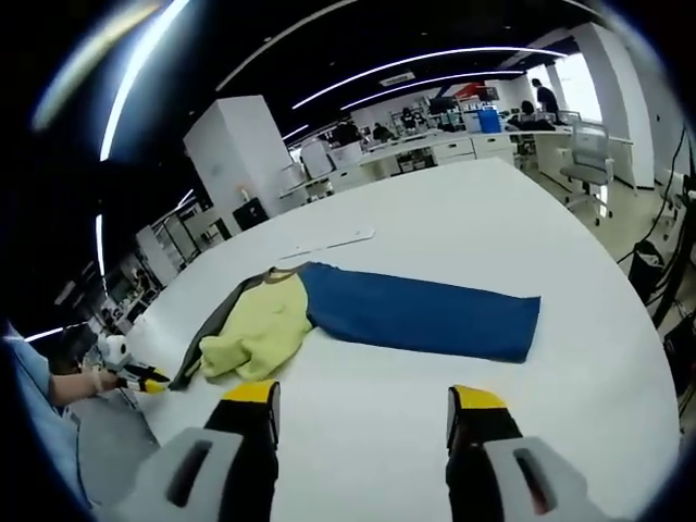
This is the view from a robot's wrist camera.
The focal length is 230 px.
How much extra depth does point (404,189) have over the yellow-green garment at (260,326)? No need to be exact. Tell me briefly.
40 cm more distance.
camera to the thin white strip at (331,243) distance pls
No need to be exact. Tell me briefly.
About 60 cm.
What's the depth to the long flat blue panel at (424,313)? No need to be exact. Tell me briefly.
About 28 cm from the camera.
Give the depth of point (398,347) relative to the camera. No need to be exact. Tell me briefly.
About 26 cm.
